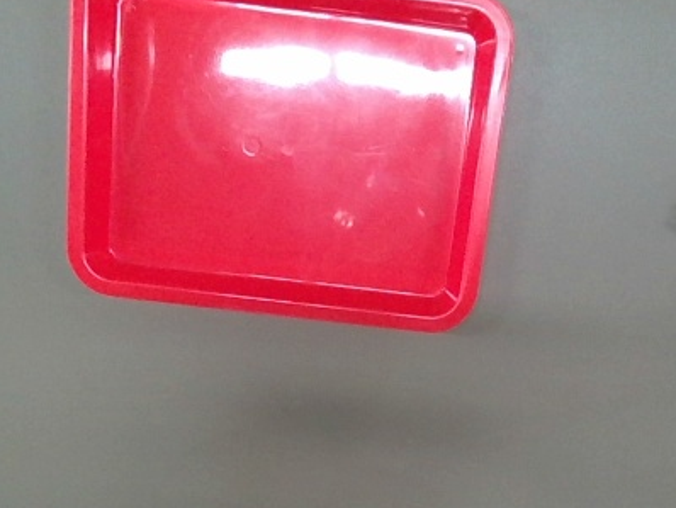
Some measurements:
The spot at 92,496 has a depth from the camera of 601mm.
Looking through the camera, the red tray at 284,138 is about 549mm away.
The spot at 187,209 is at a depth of 561mm.
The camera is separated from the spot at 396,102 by 539mm.
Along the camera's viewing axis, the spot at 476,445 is 571mm out.
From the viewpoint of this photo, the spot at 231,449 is 586mm away.
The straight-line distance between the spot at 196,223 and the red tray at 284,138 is 102mm.
